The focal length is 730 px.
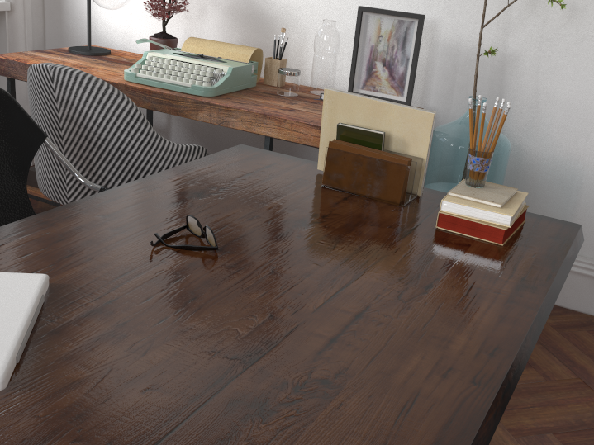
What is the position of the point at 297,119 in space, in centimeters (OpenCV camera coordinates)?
(0, -37, 265)

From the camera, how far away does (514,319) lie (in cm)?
130

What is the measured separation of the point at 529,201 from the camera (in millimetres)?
3109

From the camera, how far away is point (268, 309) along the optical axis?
1242 mm

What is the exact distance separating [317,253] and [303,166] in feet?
2.04

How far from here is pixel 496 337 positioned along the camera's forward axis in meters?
1.23

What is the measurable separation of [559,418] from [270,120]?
1.42 metres

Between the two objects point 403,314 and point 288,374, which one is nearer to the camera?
point 288,374

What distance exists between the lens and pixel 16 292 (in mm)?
1170

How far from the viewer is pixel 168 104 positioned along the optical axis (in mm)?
2875

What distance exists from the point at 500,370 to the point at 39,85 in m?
1.90

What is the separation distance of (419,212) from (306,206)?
28 centimetres

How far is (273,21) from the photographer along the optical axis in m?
3.44

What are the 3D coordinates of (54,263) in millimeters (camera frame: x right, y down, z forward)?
(-439, 75, 1328)

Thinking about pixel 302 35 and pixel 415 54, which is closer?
pixel 415 54

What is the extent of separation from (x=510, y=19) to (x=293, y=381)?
234 centimetres

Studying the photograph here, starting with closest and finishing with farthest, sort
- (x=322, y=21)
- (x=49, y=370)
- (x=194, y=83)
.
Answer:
(x=49, y=370) → (x=194, y=83) → (x=322, y=21)

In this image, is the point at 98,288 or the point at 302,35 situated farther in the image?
the point at 302,35

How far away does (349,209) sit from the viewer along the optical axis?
1766 millimetres

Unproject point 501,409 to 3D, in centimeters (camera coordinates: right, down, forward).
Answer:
(30, 28, 107)

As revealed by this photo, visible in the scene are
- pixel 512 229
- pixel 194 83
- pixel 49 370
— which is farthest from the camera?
pixel 194 83

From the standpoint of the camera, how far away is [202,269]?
137cm

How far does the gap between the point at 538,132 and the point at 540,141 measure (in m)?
0.04
